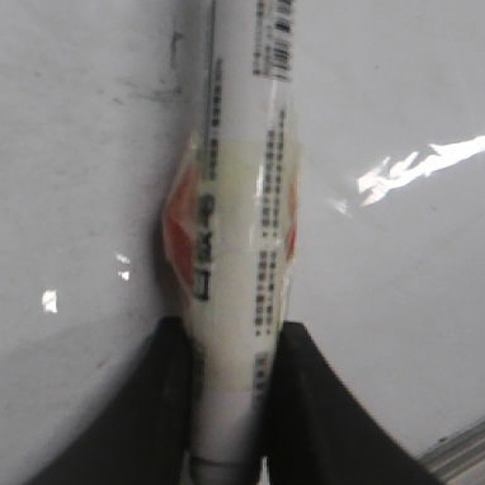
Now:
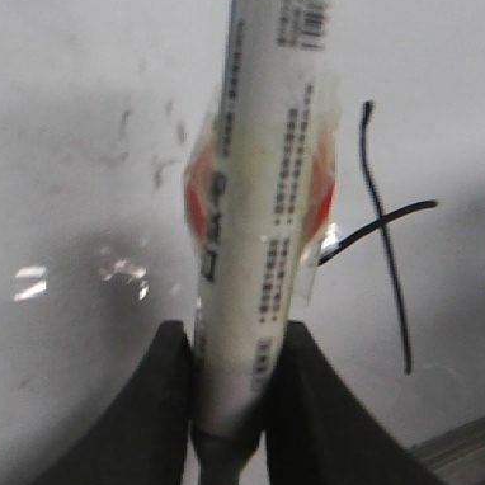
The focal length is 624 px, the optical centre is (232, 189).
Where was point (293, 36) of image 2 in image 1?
moved
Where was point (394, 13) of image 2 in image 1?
out of view
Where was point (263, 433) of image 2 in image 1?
on the gripper
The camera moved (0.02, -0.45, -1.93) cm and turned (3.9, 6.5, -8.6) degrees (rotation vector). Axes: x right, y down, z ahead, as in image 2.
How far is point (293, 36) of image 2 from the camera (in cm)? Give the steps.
Match in image 1: it moved, so can't triangulate
Depth by eye ≈ 9.0 cm
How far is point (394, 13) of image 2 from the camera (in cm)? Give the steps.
Match in image 1: out of view, so can't triangulate
Depth by eye ≈ 20.0 cm
